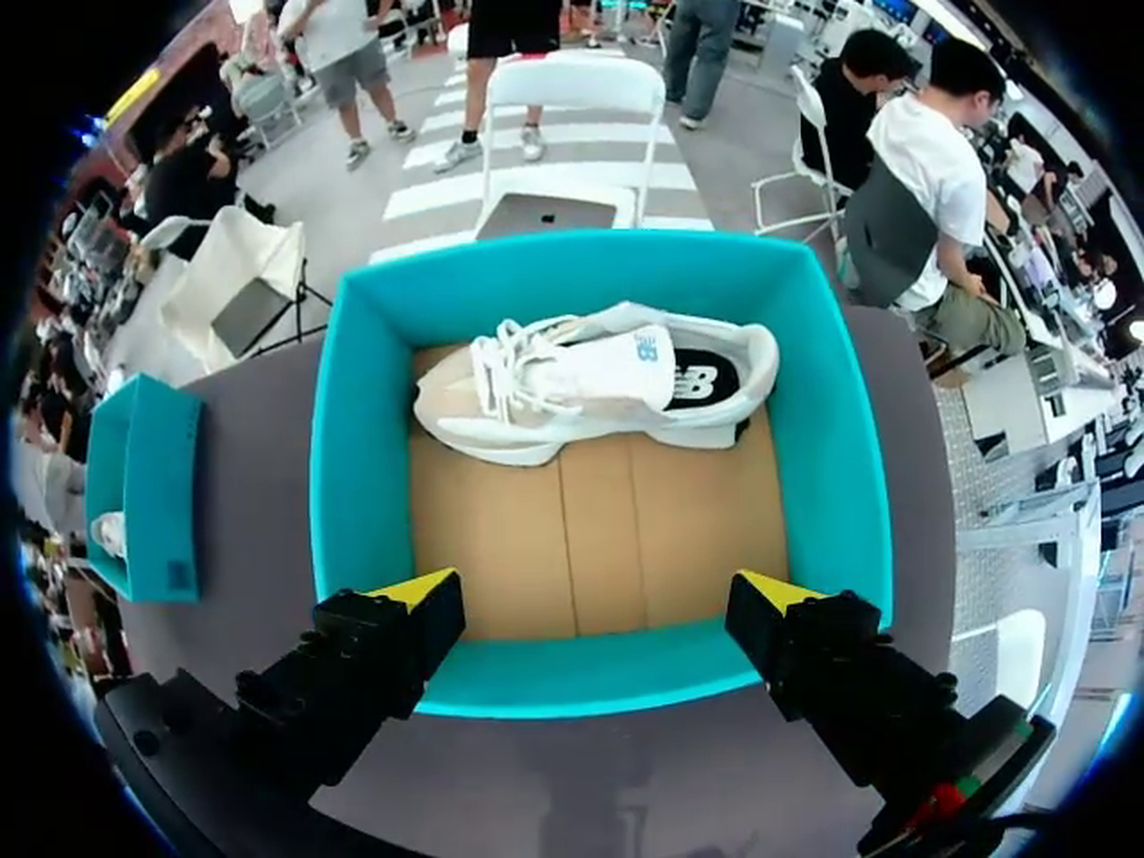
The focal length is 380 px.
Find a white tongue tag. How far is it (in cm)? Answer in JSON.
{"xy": [626, 365], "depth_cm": 24.6}
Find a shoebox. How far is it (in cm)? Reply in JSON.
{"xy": [597, 558], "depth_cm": 31.4}
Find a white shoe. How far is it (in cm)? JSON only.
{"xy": [533, 147], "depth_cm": 139.6}
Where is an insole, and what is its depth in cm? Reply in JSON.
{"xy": [705, 376], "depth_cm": 30.4}
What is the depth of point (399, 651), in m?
0.070
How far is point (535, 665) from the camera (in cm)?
23.3
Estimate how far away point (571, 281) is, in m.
0.278
